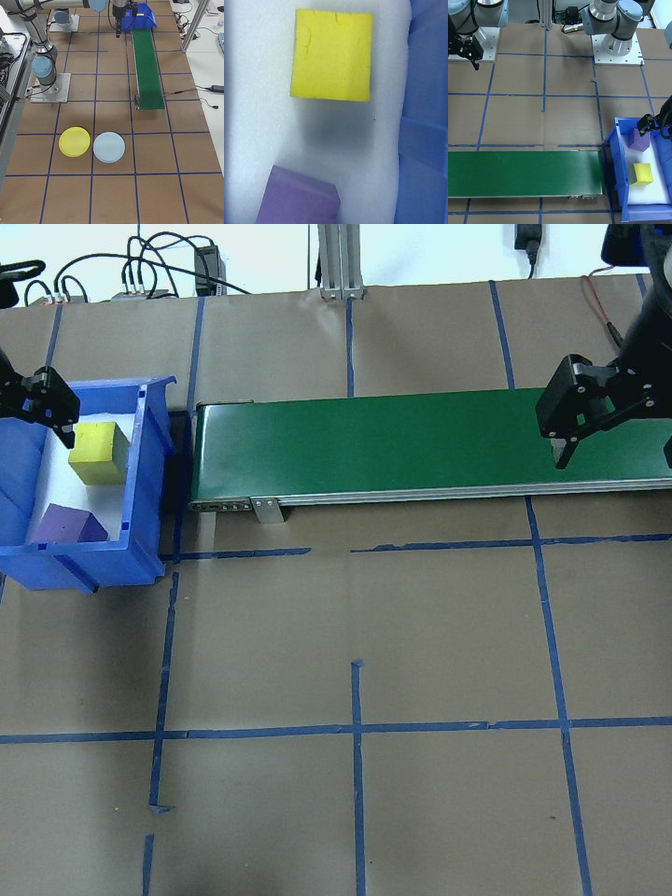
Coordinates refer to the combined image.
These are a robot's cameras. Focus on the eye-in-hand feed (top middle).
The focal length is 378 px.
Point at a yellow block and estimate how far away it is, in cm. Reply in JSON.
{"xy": [332, 54], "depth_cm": 26.9}
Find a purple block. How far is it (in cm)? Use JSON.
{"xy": [295, 218], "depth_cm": 28.9}
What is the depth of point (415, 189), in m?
0.297
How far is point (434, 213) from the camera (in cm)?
25.8
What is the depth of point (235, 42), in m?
0.327
